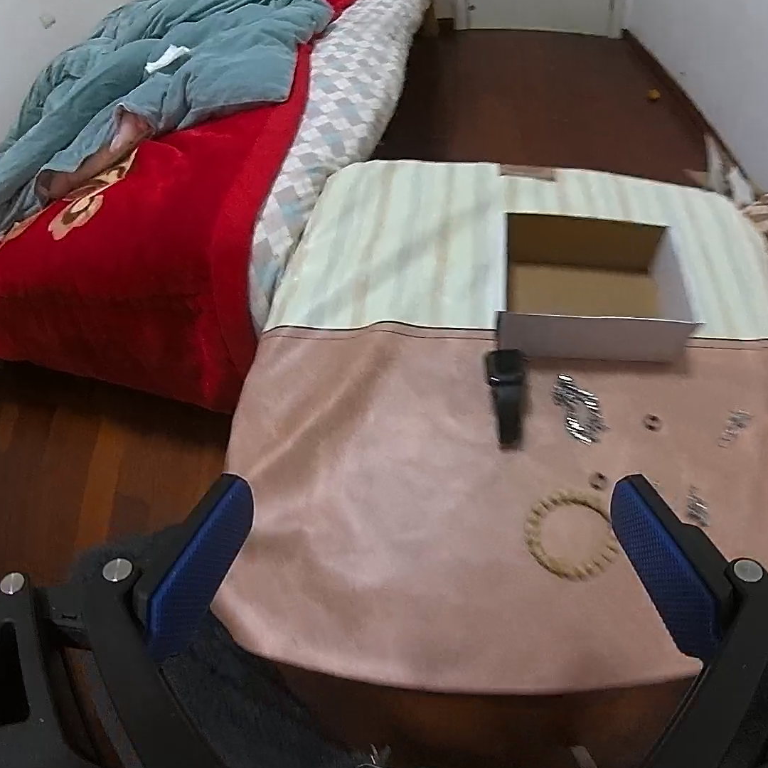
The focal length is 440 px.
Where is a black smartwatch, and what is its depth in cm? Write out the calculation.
Location: (506, 363)
Edge pixels: (504, 349), (509, 447)
Size in pixels = √((509 - 504)² + (447 - 349)²) = 98 px
True size ≈ 8.1 cm
Distance from the camera = focal length · true size / size in pixels = 440 · 8.1 / 98 = 36.4 cm
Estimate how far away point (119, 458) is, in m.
0.84
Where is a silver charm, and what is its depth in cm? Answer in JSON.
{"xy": [586, 424], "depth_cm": 36.1}
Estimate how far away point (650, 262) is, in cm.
42.5
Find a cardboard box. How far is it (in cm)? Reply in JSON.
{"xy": [589, 289], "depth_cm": 43.1}
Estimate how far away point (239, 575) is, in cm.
31.0
